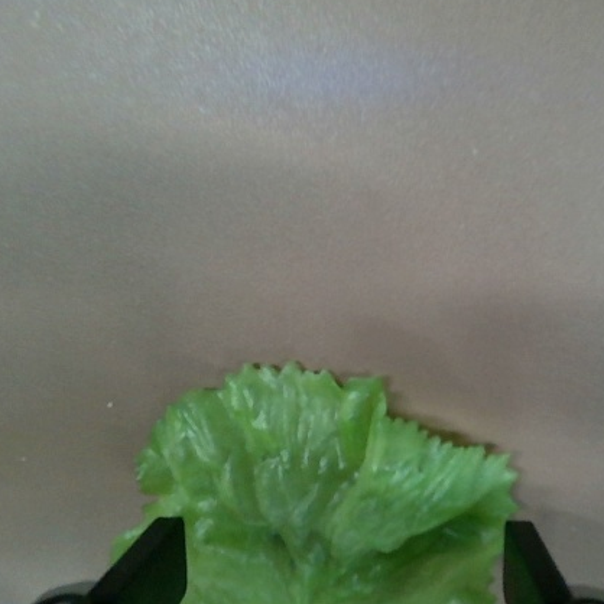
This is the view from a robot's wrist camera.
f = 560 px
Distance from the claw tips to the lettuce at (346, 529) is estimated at 8 millimeters.
